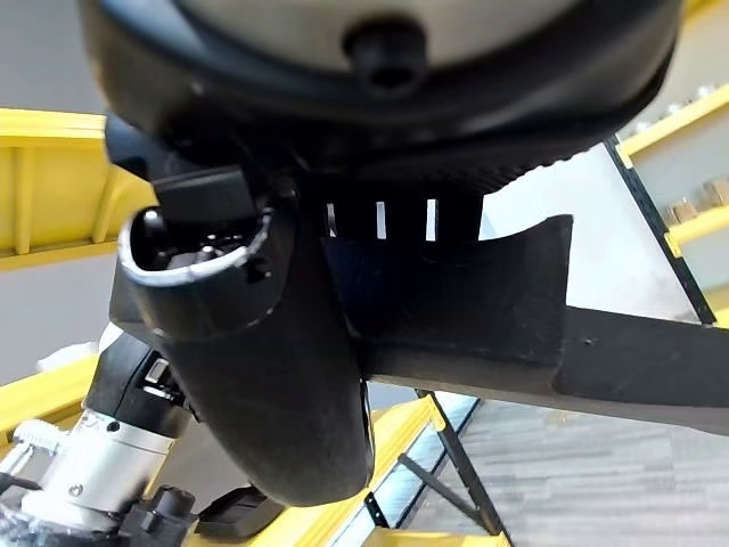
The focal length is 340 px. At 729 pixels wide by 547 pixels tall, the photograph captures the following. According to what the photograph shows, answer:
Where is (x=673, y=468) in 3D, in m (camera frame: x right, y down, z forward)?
(0.863, 0.524, 0.964)

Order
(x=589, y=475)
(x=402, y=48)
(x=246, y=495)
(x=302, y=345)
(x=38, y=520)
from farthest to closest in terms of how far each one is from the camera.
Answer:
(x=589, y=475), (x=246, y=495), (x=38, y=520), (x=302, y=345), (x=402, y=48)

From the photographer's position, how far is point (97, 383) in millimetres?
185

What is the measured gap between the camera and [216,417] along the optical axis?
70mm

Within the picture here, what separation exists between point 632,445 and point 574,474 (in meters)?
0.209

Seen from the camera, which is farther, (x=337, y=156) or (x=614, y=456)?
(x=614, y=456)

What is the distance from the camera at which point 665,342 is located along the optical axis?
0.266ft

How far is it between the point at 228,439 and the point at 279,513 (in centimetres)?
67.8

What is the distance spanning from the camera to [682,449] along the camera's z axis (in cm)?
100.6

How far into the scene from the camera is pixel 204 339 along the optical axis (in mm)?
59

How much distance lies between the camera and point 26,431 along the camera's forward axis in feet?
0.600

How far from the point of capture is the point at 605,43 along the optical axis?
0.137 feet

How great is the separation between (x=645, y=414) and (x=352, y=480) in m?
0.072

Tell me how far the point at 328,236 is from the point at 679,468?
1.344 m

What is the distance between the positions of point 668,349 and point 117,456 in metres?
0.232

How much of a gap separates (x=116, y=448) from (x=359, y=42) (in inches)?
8.57

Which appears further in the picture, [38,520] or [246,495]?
[246,495]

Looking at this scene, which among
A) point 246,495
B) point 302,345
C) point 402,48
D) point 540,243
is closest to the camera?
point 402,48

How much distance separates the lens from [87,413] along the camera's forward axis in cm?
18.2

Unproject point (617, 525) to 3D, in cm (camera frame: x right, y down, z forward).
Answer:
(66.1, 64.0, 90.2)

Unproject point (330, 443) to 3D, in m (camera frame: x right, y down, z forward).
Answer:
(-0.008, 0.037, 0.079)

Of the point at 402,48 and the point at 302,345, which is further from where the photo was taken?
the point at 302,345

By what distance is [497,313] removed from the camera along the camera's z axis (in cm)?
7.8
